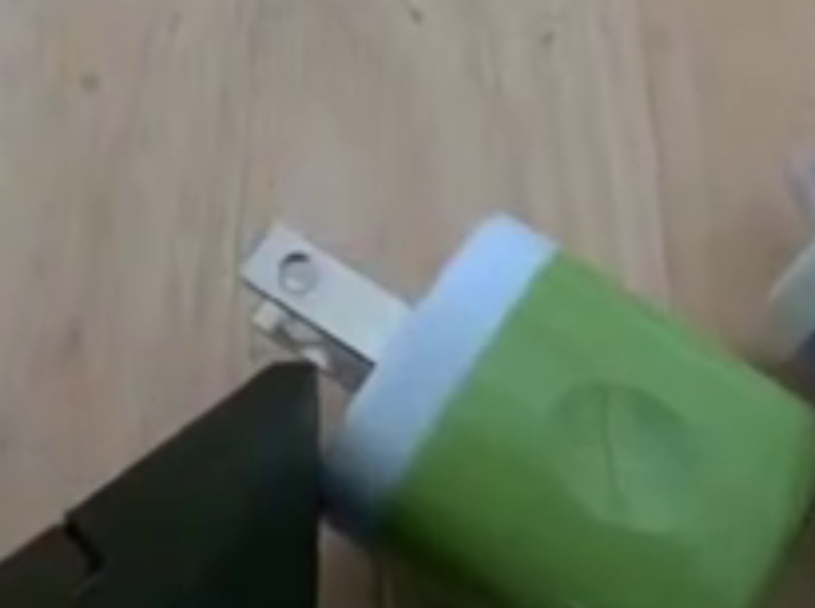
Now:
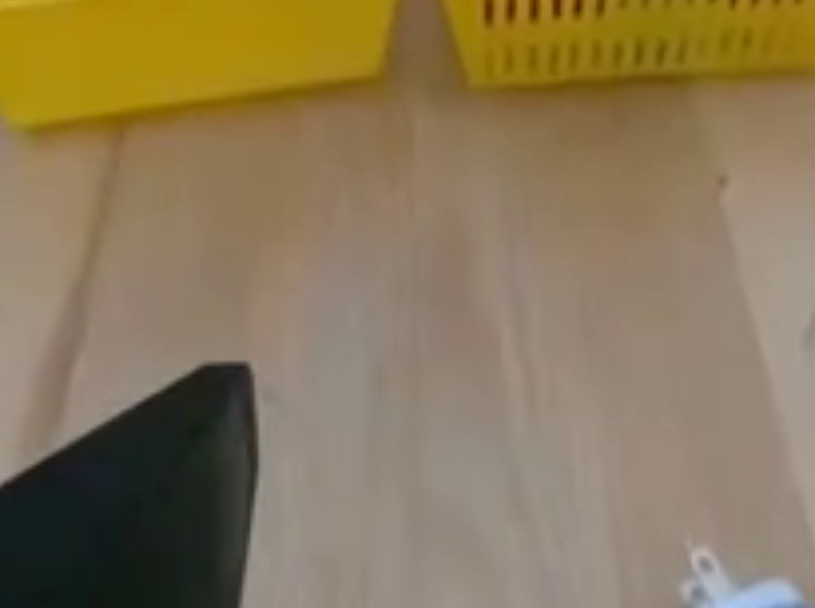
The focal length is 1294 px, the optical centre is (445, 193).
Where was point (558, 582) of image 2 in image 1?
[531, 114]
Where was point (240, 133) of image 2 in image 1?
out of view
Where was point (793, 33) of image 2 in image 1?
out of view
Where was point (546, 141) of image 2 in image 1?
out of view
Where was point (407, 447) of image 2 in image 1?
out of view
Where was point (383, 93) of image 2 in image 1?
out of view
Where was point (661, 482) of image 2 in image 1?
out of view
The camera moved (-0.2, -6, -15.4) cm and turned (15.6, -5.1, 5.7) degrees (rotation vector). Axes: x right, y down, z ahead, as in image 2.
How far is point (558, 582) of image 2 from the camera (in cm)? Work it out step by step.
Same point in image 1: (531, 114)
Lens distortion: small
With the camera's turn undone = (531, 114) rotated by (-15.6, 5.1, -5.7) degrees = (661, 457)
Parallax in y = 457 − 582 = -125 px
Pixels from centre = 457 − 193 = 264 px
Depth = (focal length × move down − pixels from centre × move ahead) / parallax = (1294 × (-6) − 264 × (-15.4)) / (-125) = (-7764 − (-4065.6)) / (-125) = -3698.4 / (-125) = 29.6 cm
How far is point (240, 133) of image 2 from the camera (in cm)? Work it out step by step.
Same point in image 1: out of view, so can't triangulate
Depth by eye ≈ 41.8 cm
